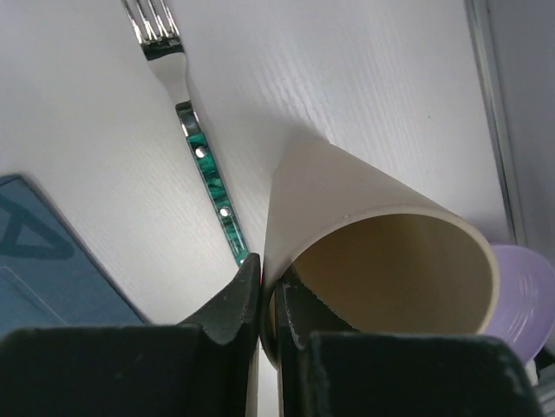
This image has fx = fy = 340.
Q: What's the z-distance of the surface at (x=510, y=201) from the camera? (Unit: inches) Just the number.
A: 12
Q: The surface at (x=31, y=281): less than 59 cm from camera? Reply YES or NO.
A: YES.
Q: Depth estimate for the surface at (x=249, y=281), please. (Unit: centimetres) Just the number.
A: 11
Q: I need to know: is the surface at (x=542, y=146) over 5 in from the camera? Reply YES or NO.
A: YES.
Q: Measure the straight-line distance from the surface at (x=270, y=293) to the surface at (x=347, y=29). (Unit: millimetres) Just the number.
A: 192
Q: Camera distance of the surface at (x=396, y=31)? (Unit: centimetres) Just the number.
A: 23
